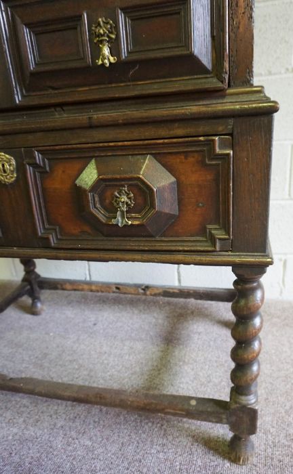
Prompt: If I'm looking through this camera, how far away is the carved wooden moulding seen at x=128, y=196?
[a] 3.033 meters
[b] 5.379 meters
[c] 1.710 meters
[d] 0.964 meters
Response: [d] 0.964 meters

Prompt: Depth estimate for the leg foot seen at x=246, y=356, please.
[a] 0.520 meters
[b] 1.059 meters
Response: [b] 1.059 meters

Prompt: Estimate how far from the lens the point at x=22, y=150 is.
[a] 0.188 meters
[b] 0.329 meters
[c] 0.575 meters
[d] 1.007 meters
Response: [d] 1.007 meters

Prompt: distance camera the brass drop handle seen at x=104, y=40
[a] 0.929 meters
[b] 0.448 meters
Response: [a] 0.929 meters

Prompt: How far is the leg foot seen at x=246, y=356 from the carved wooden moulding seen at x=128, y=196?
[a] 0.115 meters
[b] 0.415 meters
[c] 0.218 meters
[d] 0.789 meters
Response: [b] 0.415 meters

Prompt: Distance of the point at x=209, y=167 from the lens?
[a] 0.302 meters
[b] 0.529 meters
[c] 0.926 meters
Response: [c] 0.926 meters

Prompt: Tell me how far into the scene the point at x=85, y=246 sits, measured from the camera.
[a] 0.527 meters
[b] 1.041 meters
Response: [b] 1.041 meters

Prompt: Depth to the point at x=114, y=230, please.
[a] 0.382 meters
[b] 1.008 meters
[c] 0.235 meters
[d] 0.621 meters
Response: [b] 1.008 meters

